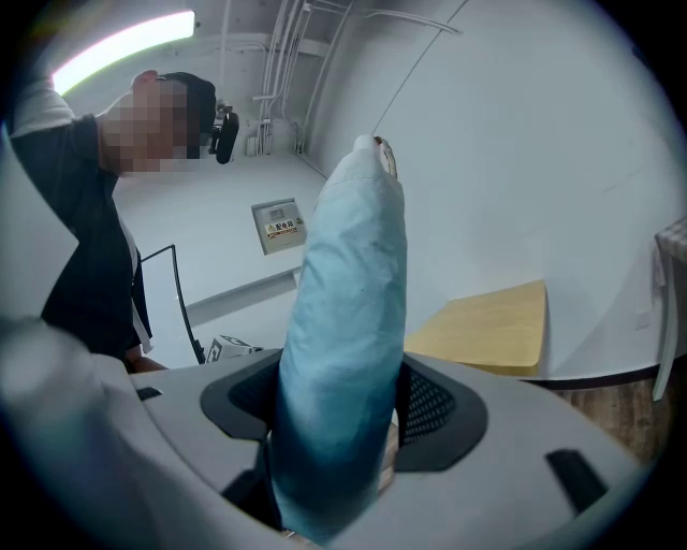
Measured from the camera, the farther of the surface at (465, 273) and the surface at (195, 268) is the surface at (195, 268).
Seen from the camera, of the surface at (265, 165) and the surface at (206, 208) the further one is the surface at (265, 165).
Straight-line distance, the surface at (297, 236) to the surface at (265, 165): 3.3 feet.
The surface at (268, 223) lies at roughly 4.8 feet from the camera.
